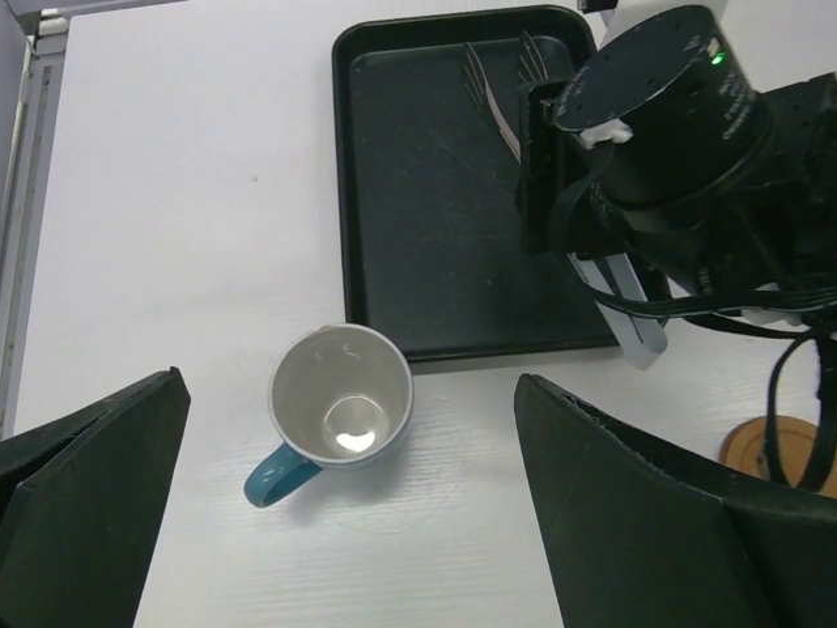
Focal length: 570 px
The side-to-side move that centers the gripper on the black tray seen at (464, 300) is 0.077 m right.
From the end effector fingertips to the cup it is 0.240 m.
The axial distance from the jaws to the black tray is 0.213 m.
